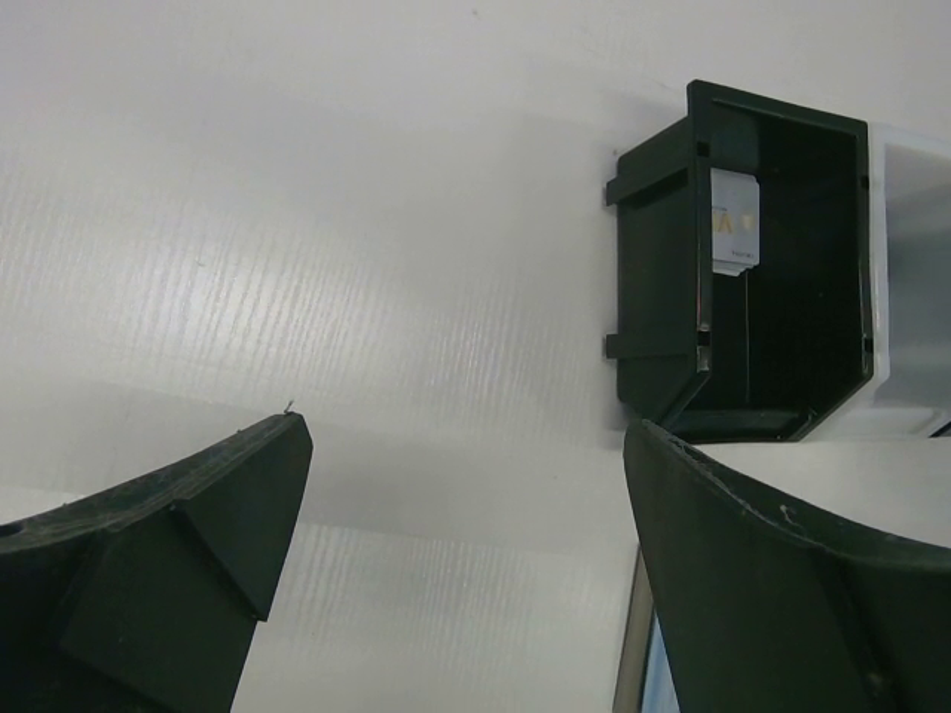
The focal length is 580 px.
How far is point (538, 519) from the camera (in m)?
0.322
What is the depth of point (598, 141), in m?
0.344
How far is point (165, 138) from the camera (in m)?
0.264
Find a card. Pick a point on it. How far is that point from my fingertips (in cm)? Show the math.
Where the fingertips would meet: pixel (464, 425), depth ≈ 15.0 cm
Card: pixel (733, 223), depth ≈ 35.8 cm
Ahead = object depth − fingertip depth = 35.8 − 15.0 = 20.8 cm
Right of the fingertips ≈ 16.0 cm
Down from the fingertips ≈ -10.2 cm
Straight-line distance = √(ahead² + right² + down²) = √(20.8² + 16.0² + (-10.2)²) = 28.2 cm
